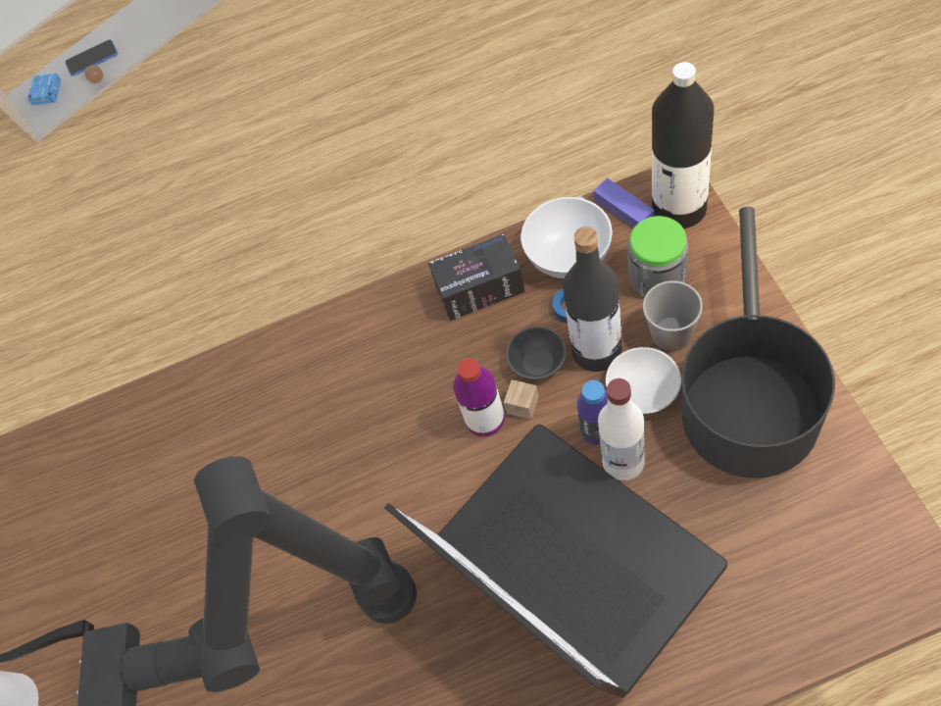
- Camera distance of the block @ column 621, row 203? Use a full sentence.
- From the lens, the block @ column 621, row 203 is about 1.68 m away.
- Please report the distance between the lens and pixel column 612, row 393. Use a full sentence.
- From the lens, pixel column 612, row 393 is about 1.30 m away.
- How far is the bowl @ column 558, row 230 from where the picture was taken? Tell me briefly.
- The bowl @ column 558, row 230 sits 1.69 m from the camera.
- Distance of the laptop @ column 577, row 560 from the lens? Use a full sentence.
- The distance from the camera to the laptop @ column 577, row 560 is 1.42 m.
- Of pixel column 675, row 643 and pixel column 274, row 399, which has the smaller depth? Use a full sentence.
- In this photo, of pixel column 675, row 643 and pixel column 274, row 399, the one closer to the camera is pixel column 675, row 643.
- Depth of the bottle @ column 478, row 398 from the viewer? Use a full sentence.
- From the viewpoint of this photo, the bottle @ column 478, row 398 is 1.45 m away.
